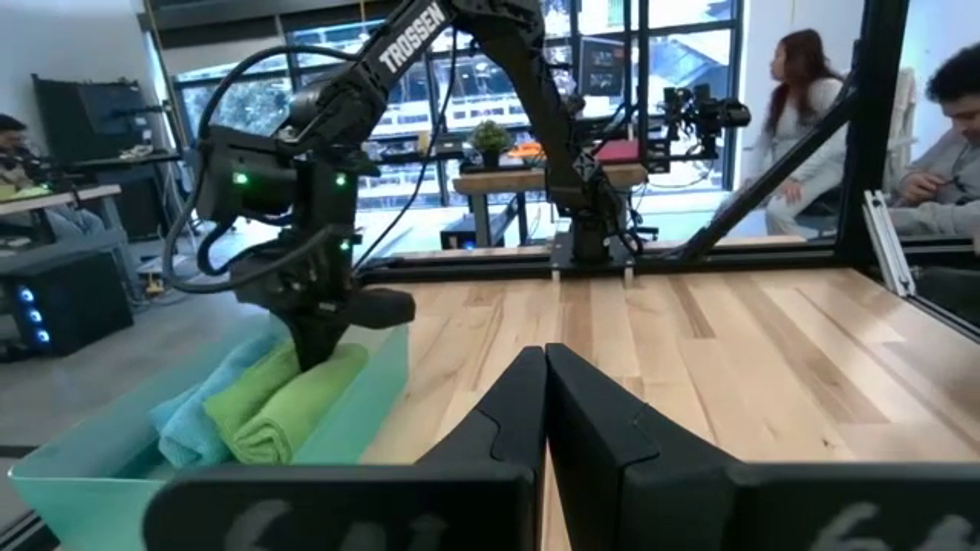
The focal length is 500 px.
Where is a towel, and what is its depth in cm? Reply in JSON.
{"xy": [267, 414], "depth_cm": 38.0}
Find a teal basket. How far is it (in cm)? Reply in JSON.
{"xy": [77, 461], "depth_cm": 34.6}
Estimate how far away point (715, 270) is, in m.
0.732
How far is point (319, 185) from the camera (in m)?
0.421
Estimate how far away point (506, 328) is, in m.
0.609
